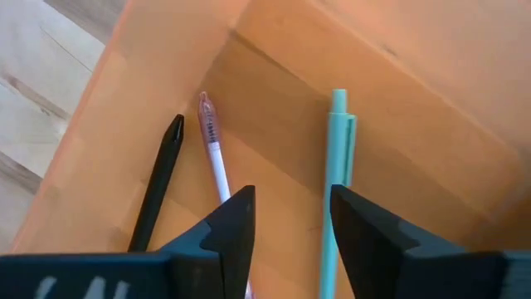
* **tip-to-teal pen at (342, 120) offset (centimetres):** right 3 / up 2 / forward 4
